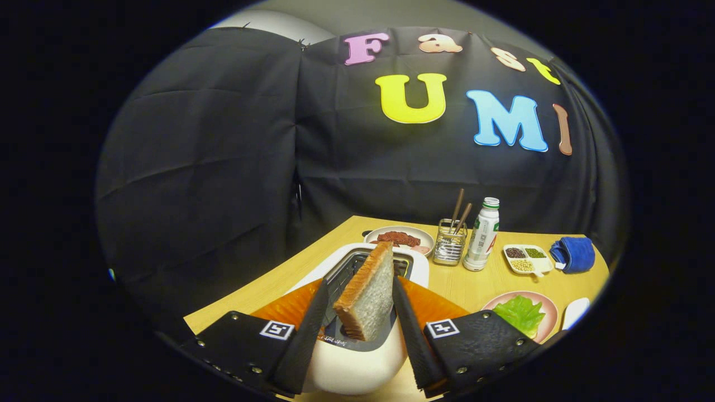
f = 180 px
From the viewpoint of this photo, the wooden table at column 475, row 285 is 326 millimeters away.
Comparing the pink plate at column 503, row 298 with the point at column 220, row 176, the nearer to the camera is the pink plate at column 503, row 298.
The point at column 272, row 125 lies at roughly 743 millimeters from the camera.
